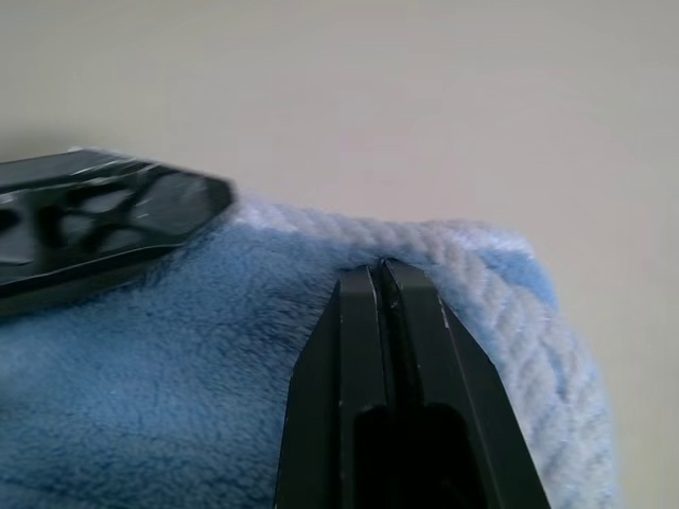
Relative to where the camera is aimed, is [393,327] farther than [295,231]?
No

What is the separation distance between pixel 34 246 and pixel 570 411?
4.57 inches

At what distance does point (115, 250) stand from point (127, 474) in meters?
0.045

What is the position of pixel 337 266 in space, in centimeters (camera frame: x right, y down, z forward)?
(0.1, 0.3, 9.8)

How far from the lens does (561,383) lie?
0.286ft

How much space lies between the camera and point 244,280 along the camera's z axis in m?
0.099

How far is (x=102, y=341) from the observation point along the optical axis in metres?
0.090

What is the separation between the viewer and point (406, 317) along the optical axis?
70mm

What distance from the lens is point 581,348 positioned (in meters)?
0.092

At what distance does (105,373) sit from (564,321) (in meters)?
0.100

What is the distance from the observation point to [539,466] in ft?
0.259

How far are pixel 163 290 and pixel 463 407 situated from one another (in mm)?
69

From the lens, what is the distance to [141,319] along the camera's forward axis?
0.304 ft

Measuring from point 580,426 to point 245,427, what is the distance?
6.7 centimetres

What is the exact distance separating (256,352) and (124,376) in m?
0.027

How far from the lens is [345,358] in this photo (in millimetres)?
65

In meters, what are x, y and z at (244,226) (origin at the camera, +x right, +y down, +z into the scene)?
(-0.022, -0.007, 0.105)

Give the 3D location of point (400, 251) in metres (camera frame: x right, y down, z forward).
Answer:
(0.015, 0.000, 0.098)

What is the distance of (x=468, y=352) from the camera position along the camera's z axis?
6.7 centimetres
